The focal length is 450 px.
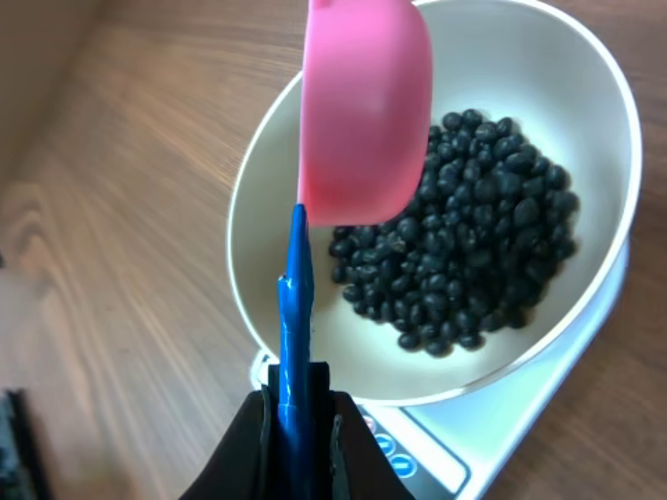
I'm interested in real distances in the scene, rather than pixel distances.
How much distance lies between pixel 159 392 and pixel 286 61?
311 millimetres

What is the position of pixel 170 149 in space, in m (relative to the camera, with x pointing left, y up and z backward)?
(0.175, 0.108, -0.472)

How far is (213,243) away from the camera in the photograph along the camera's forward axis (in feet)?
1.275

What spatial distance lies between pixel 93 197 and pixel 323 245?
0.417 meters

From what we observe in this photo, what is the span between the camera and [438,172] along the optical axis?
218 millimetres

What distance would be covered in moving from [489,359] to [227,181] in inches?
11.25

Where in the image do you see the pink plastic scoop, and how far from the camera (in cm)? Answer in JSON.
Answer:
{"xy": [366, 113], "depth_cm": 11.6}

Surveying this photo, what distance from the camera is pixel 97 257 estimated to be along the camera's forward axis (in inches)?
19.67

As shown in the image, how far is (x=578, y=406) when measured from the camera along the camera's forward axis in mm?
212

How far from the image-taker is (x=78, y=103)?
0.658 metres

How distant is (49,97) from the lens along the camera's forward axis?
29.18 inches

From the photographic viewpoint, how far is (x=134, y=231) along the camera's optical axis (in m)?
0.469

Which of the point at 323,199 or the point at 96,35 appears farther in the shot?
the point at 96,35

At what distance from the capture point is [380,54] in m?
0.114

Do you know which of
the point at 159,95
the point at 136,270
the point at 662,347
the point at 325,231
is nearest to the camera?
the point at 662,347

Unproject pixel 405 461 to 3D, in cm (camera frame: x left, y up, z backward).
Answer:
(-3.5, -10.6, -22.8)

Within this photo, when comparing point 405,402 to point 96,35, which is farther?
point 96,35

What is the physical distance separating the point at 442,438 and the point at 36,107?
0.835 meters
